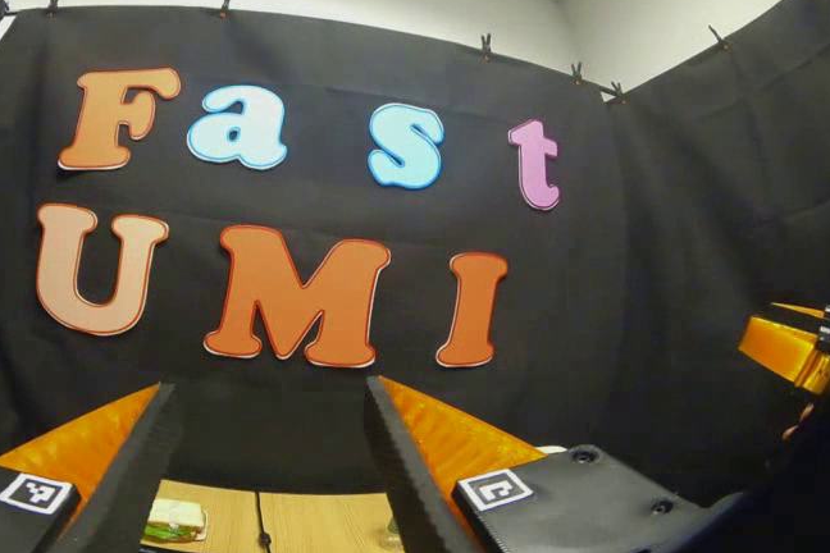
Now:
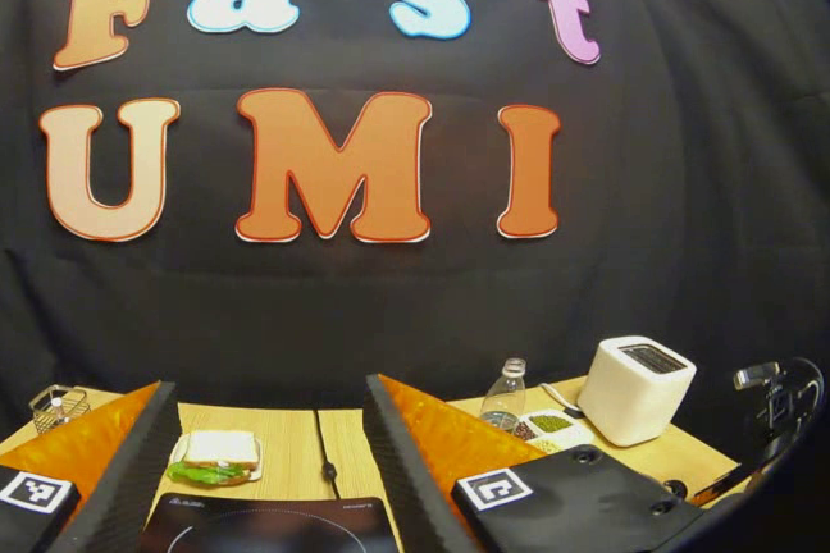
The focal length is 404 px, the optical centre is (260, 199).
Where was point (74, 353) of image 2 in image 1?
[37, 417]
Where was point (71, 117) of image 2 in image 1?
[68, 216]
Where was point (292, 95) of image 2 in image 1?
[269, 234]
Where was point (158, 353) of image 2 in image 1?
hidden
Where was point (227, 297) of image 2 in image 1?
[187, 397]
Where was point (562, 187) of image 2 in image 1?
[502, 324]
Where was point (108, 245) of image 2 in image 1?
[86, 335]
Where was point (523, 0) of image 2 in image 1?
[494, 147]
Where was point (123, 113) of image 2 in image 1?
[116, 224]
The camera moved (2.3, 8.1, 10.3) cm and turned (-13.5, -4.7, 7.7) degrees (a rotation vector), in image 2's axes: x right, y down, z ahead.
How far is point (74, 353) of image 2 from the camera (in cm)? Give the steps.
In image 1: (37, 417)
Lens distortion: too large to triangulate
Estimated depth ≈ 71.9 cm
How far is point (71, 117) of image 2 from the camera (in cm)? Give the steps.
In image 1: (68, 216)
Lens distortion: too large to triangulate
Estimated depth ≈ 71.9 cm
